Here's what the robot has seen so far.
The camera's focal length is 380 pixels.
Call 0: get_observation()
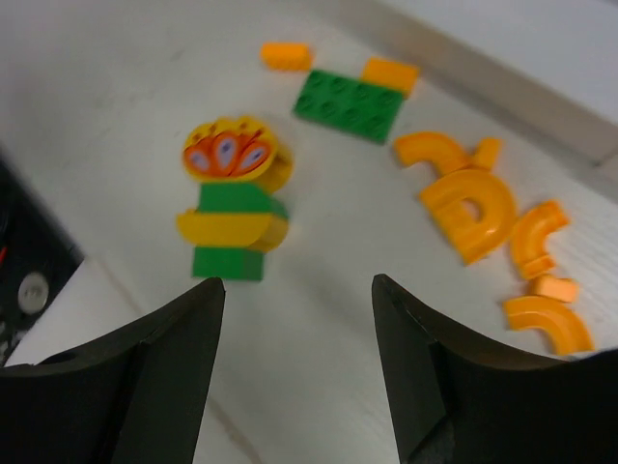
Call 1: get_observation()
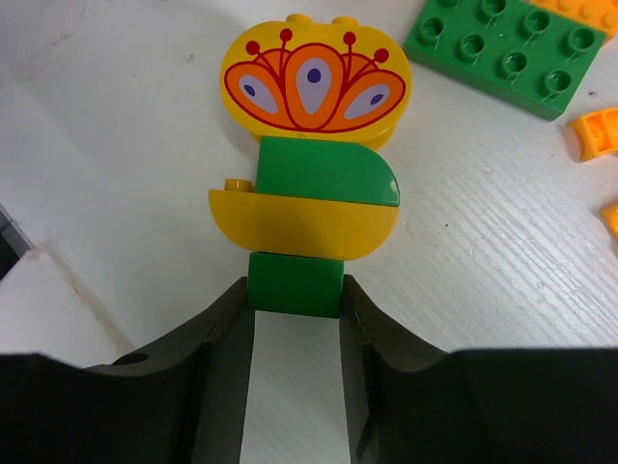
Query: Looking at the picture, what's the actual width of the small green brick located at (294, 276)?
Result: 1.9 cm.
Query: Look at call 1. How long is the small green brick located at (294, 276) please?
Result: 3.1 cm.
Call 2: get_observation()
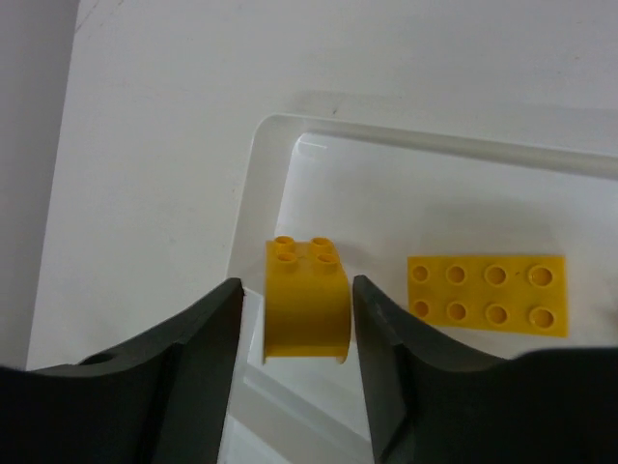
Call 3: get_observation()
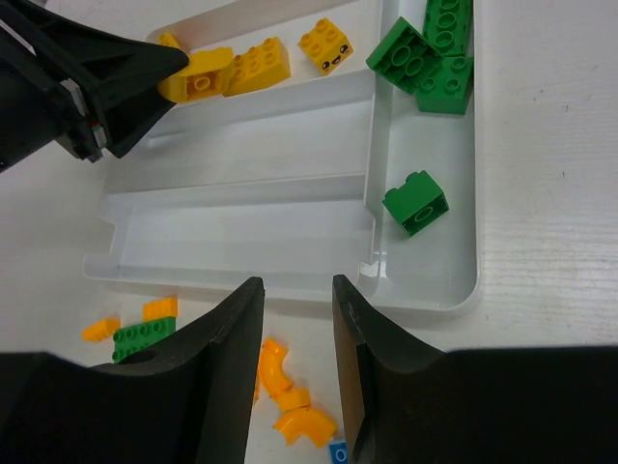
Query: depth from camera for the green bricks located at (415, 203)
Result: 22.3 cm.
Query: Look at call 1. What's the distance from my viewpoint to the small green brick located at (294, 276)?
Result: 12.7 cm.
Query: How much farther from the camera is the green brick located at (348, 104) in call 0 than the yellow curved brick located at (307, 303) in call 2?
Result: 9.2 cm.
